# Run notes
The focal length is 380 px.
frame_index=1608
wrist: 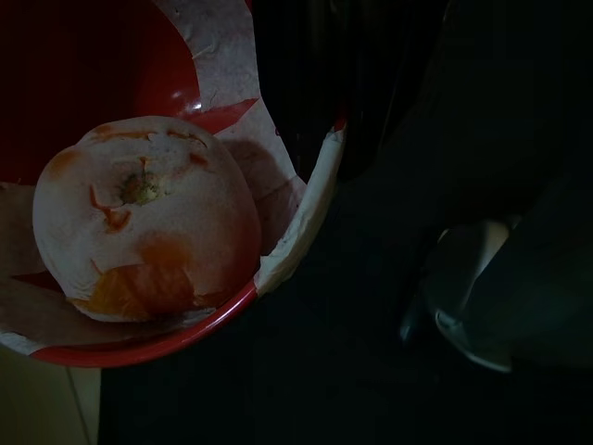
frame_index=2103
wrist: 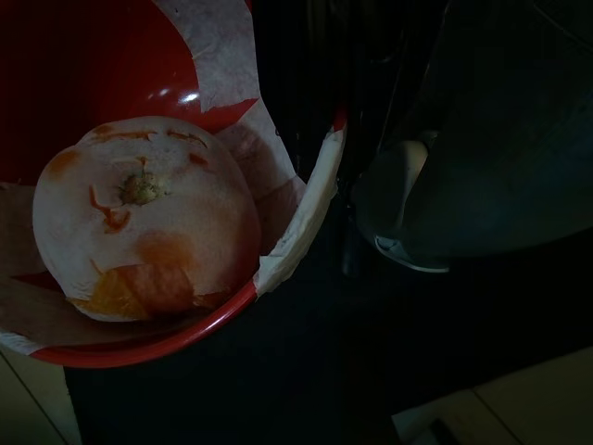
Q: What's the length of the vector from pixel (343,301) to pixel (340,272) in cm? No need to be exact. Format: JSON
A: {"estimate_cm": 5}
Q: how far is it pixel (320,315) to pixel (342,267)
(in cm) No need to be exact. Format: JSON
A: {"estimate_cm": 9}
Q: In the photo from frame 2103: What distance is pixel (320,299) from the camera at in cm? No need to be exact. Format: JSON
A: {"estimate_cm": 66}
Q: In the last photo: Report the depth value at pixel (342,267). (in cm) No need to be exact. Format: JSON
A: {"estimate_cm": 65}
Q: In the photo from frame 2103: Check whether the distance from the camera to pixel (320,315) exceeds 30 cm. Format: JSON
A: {"estimate": true}
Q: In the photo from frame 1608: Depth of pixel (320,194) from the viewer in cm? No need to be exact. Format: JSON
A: {"estimate_cm": 7}
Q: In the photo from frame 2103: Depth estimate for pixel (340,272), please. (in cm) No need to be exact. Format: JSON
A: {"estimate_cm": 65}
